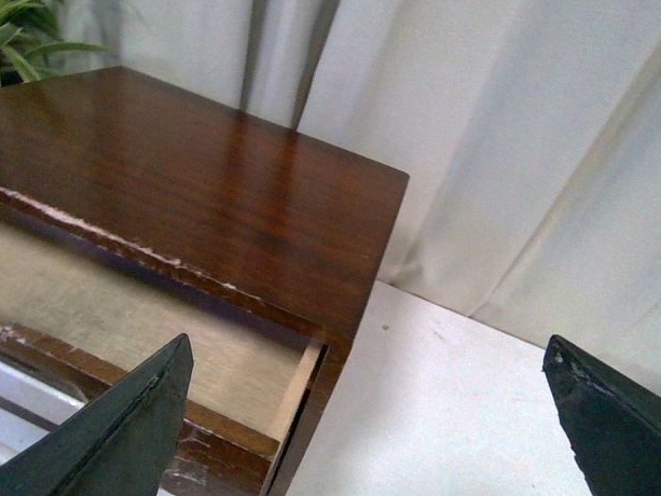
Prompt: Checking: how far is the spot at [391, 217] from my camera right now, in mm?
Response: roughly 376 mm

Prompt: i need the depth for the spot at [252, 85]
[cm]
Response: roughly 53.8 cm

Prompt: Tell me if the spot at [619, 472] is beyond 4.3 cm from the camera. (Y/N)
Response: Y

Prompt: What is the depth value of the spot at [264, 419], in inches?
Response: roughly 10.6 in

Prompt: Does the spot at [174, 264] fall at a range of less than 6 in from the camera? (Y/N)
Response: N

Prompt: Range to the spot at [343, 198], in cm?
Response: roughly 37.9 cm

